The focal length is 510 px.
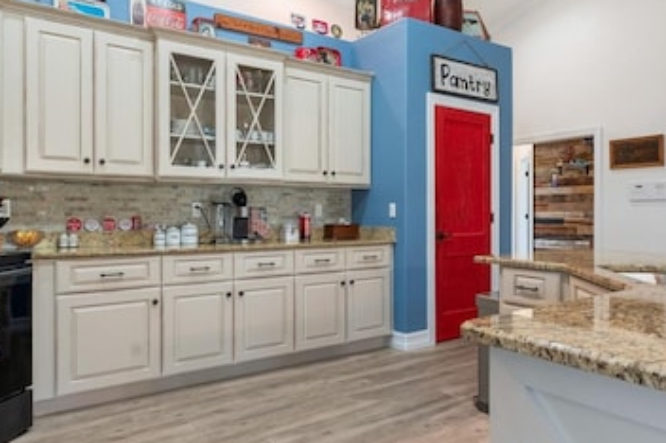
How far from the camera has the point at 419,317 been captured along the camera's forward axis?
168 inches

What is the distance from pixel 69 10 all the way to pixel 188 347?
2201mm

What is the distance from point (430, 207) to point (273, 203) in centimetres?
132

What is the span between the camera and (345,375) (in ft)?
11.7

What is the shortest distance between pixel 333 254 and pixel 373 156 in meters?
1.02

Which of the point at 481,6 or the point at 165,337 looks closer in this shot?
the point at 165,337

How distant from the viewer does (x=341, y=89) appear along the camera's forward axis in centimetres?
430

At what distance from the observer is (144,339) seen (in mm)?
3166

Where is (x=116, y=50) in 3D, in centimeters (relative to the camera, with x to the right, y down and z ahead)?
(-137, -109, 329)

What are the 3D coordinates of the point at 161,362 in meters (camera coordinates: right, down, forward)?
(-1.05, 0.86, 3.23)

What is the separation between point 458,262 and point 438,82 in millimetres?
1578

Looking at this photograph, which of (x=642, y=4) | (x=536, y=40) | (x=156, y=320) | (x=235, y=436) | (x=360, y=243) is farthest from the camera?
(x=536, y=40)

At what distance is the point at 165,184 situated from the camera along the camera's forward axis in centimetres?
374

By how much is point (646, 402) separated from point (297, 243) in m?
3.24

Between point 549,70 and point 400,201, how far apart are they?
3237 millimetres

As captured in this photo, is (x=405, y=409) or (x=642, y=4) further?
(x=642, y=4)

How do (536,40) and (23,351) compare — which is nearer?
(23,351)

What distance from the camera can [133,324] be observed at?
313 cm

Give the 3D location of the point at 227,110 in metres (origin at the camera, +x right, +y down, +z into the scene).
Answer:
(-0.75, -0.81, 3.73)

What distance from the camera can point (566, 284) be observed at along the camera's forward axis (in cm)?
238

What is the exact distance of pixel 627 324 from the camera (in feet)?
3.48

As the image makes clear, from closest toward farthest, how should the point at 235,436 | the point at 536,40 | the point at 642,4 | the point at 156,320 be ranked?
the point at 235,436, the point at 156,320, the point at 642,4, the point at 536,40

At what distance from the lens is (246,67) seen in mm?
3837
